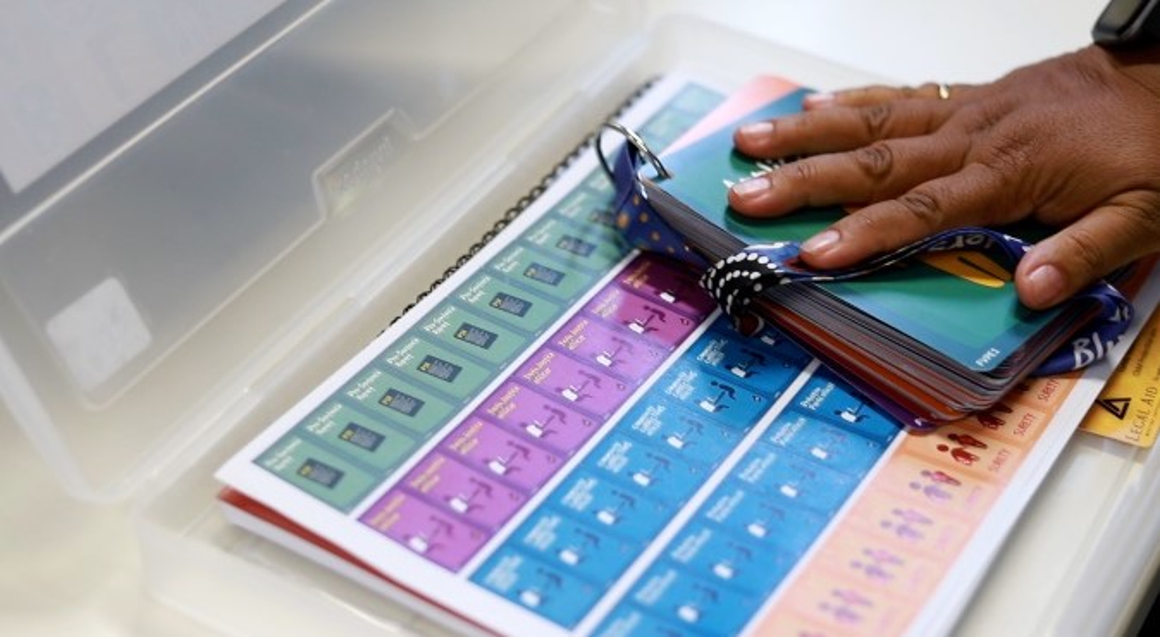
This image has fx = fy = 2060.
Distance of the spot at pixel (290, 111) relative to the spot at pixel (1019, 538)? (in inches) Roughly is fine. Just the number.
10

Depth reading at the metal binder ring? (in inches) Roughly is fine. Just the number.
26

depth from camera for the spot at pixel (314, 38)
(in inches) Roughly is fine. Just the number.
25

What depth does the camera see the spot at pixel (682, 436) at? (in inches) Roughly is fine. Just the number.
24

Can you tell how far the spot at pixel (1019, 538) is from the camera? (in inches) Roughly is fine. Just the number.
23

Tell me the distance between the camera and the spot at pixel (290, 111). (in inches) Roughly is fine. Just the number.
25

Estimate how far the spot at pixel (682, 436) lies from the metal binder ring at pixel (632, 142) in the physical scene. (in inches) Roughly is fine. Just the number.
4

